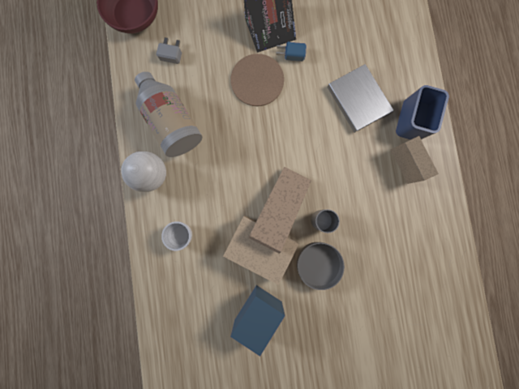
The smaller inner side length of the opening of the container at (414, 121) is 4.1cm.
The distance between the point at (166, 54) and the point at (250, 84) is 15.5cm.
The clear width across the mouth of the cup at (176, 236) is 4.2cm.
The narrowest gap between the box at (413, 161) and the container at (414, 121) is 1.0cm.
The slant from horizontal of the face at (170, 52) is 1°.
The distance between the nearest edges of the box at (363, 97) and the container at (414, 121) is 1.8cm.
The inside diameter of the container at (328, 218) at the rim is 3.5cm.
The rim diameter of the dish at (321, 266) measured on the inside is 7.3cm.
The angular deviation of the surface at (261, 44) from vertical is 42°.
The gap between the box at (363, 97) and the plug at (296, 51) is 6.3cm.
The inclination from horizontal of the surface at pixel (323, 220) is 0°.
